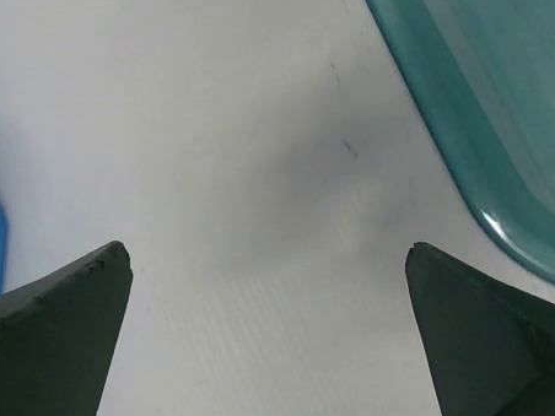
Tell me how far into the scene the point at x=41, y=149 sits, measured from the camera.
32.2 centimeters
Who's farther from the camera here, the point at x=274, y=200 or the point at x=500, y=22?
The point at x=274, y=200
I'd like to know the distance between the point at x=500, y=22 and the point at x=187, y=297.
22.7 centimeters
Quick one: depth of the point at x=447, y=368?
11.8 centimeters
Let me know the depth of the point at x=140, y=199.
29.9 centimeters
